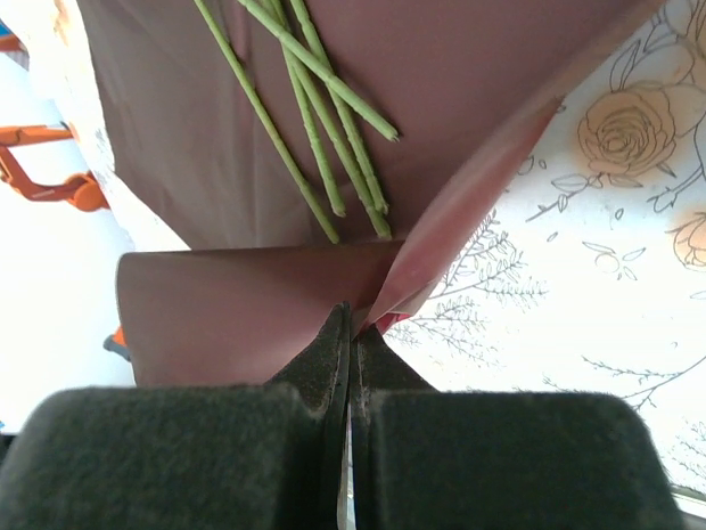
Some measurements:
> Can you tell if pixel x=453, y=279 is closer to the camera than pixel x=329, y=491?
no
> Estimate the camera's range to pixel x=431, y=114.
approximately 7.1 inches
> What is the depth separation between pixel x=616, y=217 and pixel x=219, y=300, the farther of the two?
approximately 2.5 inches
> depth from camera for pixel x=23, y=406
approximately 25.0 inches
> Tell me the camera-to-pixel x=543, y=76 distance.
approximately 5.6 inches
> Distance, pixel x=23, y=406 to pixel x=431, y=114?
approximately 28.5 inches
